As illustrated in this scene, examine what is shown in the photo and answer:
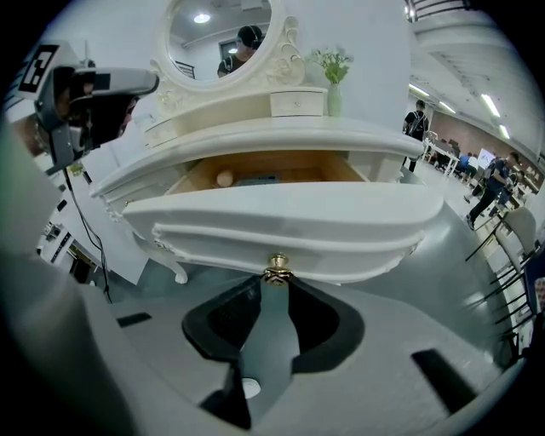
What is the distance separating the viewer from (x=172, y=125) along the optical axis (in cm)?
36.0

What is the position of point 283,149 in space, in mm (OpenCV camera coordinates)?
(12, -89, 166)

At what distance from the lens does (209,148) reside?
168mm

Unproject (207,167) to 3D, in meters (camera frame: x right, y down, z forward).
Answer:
(-0.165, -0.115, 0.284)

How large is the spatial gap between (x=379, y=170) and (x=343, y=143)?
0.402ft

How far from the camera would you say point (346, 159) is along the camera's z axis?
0.203 metres

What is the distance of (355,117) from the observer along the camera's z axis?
433 mm

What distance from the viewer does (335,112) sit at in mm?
383

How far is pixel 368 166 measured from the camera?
20.6 centimetres

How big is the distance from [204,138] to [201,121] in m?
0.411

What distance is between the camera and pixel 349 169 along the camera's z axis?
17.8cm

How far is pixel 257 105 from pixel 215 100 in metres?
0.159

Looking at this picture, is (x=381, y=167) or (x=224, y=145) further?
(x=381, y=167)

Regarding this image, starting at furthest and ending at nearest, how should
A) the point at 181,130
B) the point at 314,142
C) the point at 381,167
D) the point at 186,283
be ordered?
the point at 186,283 > the point at 181,130 > the point at 381,167 > the point at 314,142

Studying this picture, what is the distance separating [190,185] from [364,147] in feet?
1.033

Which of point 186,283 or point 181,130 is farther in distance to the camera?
point 186,283

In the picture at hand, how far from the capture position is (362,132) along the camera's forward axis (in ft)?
0.470
